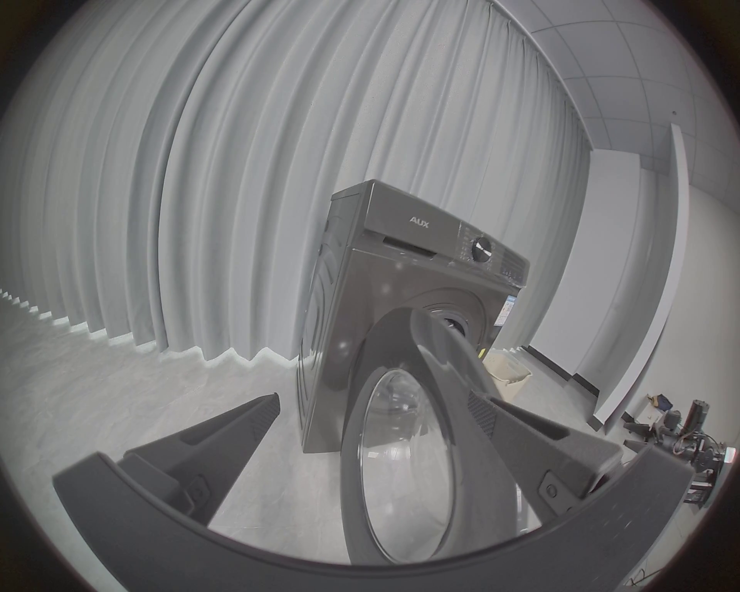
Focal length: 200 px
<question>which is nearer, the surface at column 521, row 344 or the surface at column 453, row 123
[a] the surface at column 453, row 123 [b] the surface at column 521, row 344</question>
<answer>[a] the surface at column 453, row 123</answer>
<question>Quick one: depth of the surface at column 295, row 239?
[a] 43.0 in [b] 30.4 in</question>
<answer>[b] 30.4 in</answer>
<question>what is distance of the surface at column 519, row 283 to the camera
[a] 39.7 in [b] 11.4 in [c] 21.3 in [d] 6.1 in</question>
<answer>[c] 21.3 in</answer>
